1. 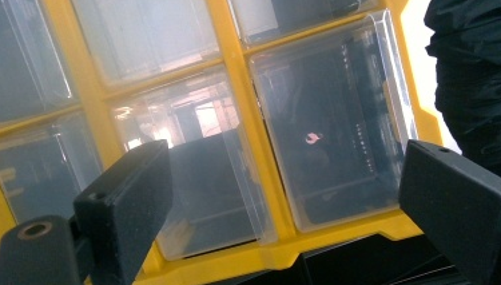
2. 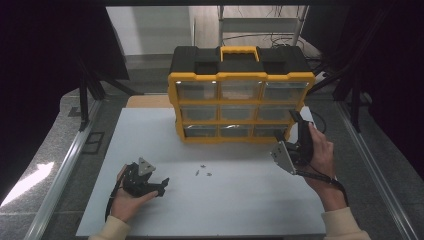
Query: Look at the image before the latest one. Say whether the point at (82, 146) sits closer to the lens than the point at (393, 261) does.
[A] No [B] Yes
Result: B
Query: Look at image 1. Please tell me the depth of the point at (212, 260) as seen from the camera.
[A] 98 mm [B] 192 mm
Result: B
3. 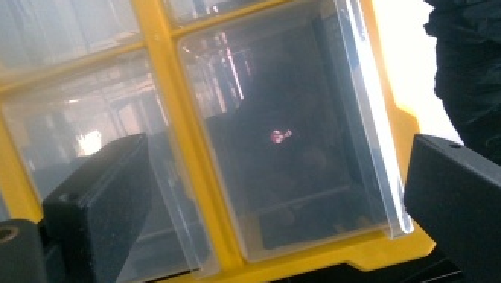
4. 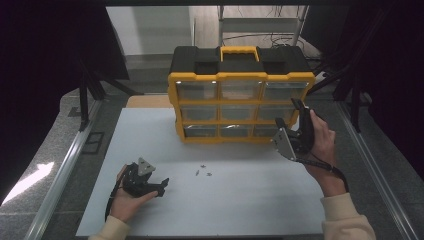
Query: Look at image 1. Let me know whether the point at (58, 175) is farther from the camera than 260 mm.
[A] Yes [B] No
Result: B
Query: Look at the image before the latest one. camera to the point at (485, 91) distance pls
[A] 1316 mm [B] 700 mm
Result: A
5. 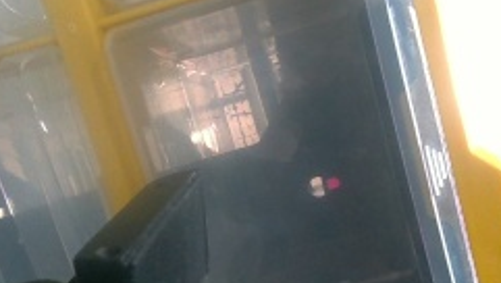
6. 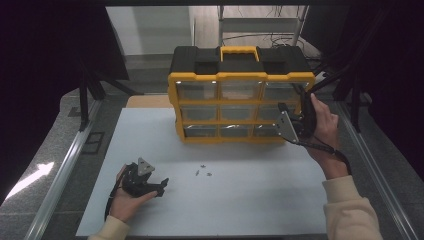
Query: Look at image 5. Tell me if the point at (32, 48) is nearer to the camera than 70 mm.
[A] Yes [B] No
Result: B
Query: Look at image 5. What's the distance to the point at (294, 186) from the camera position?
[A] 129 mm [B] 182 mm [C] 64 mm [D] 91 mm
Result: A
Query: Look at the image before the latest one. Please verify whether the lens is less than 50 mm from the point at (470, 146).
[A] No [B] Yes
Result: A
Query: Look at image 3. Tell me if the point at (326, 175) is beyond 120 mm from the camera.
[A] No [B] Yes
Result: B
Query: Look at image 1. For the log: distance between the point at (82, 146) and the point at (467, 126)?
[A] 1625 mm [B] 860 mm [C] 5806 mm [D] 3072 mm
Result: A
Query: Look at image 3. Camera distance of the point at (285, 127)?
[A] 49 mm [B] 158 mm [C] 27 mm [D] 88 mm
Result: B
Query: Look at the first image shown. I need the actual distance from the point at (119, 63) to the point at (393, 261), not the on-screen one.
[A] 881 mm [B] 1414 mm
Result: B
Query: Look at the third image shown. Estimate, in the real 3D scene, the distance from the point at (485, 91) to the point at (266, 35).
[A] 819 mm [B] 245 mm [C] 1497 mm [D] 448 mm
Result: C
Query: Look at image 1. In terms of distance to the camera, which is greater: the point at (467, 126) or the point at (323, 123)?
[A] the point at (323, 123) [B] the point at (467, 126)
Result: B
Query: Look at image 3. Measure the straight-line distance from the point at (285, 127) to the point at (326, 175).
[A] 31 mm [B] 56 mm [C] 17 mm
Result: A
